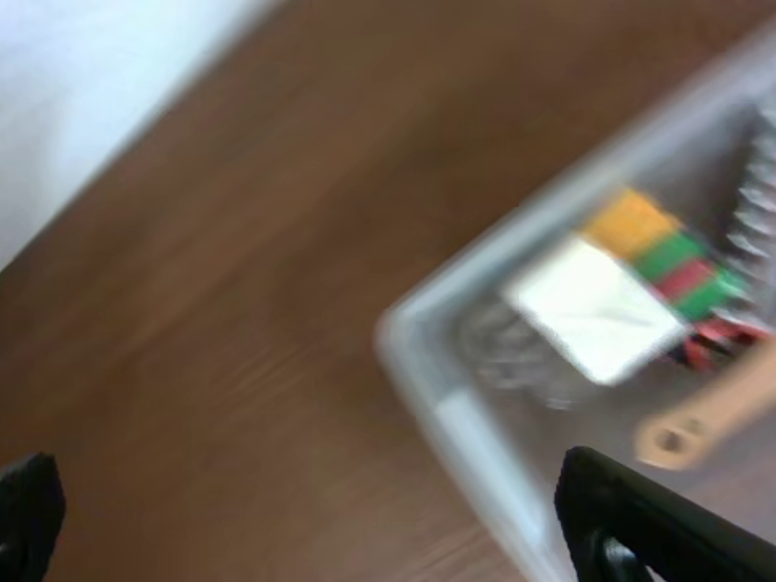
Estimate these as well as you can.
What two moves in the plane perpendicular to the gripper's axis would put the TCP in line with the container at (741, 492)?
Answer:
0.236 meters to the right / 0.152 meters down
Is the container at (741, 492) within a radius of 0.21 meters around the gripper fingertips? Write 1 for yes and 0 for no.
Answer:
0
